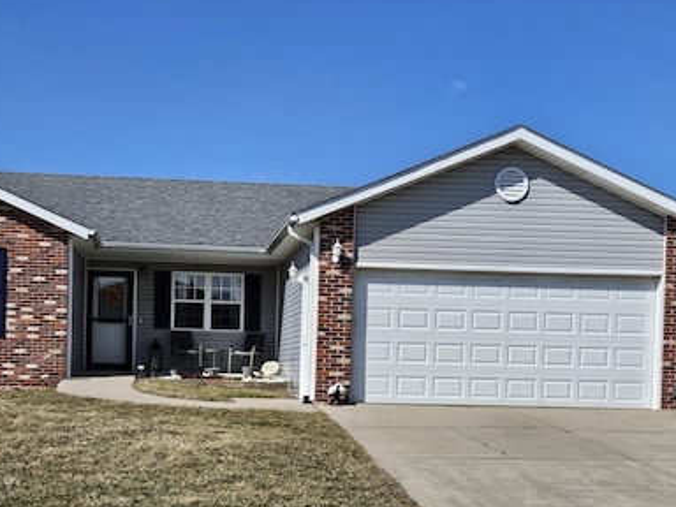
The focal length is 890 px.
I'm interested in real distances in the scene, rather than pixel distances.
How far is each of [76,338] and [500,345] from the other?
834cm

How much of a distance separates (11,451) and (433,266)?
7143 mm

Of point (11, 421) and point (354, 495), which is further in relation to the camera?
point (11, 421)

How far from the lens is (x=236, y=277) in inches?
749

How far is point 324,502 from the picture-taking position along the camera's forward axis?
7.44m

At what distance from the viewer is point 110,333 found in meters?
18.6

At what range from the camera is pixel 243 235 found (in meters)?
18.7

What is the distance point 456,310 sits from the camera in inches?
556

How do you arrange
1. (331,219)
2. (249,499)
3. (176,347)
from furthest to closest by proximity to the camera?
(176,347)
(331,219)
(249,499)

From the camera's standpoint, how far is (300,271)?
15743 mm

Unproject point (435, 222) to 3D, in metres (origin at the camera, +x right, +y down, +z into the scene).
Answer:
(1.52, -0.48, 14.12)

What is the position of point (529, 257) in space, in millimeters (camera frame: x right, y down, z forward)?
(2988, 71, 14234)

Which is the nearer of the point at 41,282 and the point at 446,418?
the point at 446,418

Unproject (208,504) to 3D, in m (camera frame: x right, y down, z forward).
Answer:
(-1.06, 2.06, 7.27)

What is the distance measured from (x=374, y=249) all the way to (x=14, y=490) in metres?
7.50

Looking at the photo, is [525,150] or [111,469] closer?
[111,469]

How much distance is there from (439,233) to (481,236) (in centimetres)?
67

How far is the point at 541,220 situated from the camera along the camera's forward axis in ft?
47.0

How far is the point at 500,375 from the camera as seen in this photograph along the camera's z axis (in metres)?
14.1

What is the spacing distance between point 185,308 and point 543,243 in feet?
26.0

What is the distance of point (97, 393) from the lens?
548 inches

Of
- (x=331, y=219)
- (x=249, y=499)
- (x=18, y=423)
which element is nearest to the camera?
(x=249, y=499)

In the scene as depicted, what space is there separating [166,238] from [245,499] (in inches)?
431
